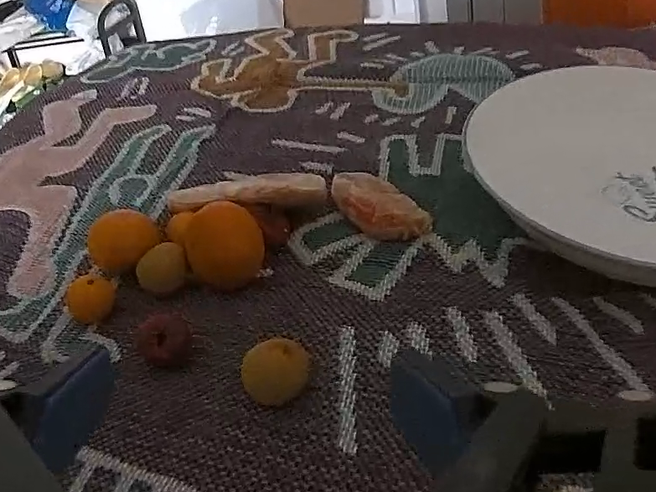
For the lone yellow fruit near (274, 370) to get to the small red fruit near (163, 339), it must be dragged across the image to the left.
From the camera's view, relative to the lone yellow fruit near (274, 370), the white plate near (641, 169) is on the right.
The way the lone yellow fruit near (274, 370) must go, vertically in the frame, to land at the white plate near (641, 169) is up.
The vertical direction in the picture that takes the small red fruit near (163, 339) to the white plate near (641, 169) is up.
